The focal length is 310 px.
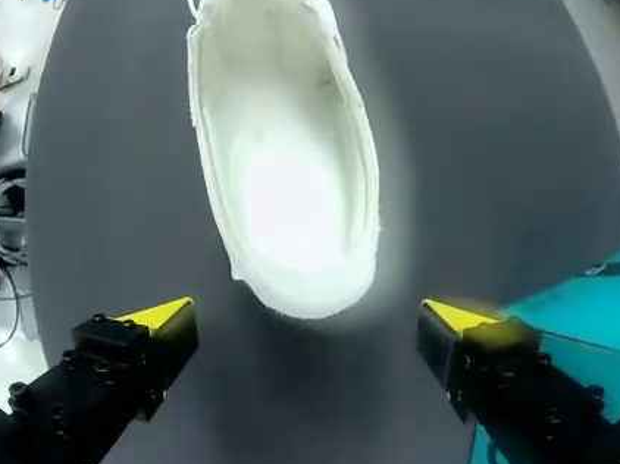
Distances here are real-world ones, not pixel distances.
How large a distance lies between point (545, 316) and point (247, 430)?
0.802ft

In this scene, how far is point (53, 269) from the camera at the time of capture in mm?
202

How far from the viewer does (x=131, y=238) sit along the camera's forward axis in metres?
0.208

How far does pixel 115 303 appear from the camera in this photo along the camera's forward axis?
20.6 cm

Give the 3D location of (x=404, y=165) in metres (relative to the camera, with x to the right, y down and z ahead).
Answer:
(0.072, -0.049, 0.223)

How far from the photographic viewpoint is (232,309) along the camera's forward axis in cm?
21.3

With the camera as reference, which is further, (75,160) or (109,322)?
(75,160)

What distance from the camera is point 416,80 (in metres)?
0.226

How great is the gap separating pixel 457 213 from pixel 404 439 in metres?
0.201

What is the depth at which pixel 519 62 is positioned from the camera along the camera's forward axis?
23.6 cm

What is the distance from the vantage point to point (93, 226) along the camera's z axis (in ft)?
0.676

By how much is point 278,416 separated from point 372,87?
0.887 feet

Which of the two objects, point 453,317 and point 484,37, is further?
point 484,37

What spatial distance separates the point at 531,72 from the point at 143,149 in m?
0.384

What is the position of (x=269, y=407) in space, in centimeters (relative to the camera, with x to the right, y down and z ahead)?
(-3.1, 13.8, 21.3)

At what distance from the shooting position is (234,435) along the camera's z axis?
0.691 feet

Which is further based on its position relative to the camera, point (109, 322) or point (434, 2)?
point (434, 2)

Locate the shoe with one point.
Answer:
(285, 131)
